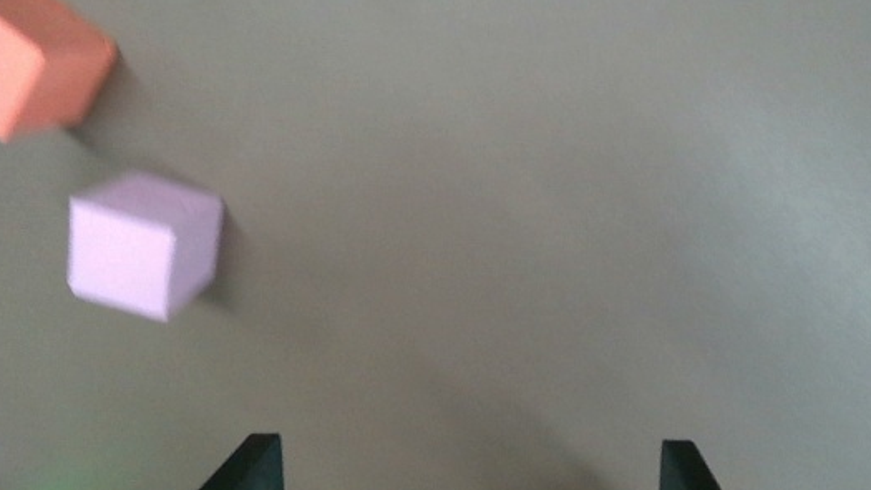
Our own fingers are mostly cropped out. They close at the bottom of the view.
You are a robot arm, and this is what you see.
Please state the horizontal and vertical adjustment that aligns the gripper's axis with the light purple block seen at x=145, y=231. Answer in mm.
203 millimeters left and 43 millimeters up

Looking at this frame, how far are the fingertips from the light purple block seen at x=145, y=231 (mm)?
295 millimeters

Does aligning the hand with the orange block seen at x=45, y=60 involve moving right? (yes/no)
no

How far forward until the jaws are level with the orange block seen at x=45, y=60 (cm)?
19.0 centimeters

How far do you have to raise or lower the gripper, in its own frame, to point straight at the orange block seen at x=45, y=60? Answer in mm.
137 millimeters up

